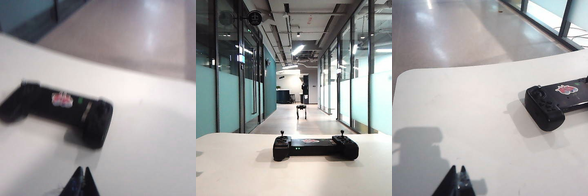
Q: Lateral offset, tool tip to the remote control at column 564, row 102?
A: 19.7 centimeters to the right
Q: How far in the gripper's pointing direction does the remote control at column 564, row 102 lie beyond the fingertips?
A: 28.3 centimeters
